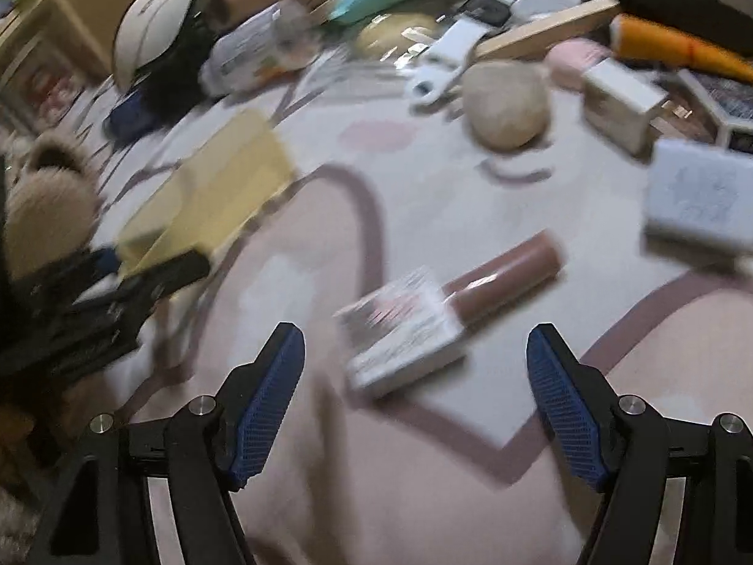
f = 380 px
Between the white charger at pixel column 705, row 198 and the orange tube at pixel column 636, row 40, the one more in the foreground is the white charger.
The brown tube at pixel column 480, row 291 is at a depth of 5 in.
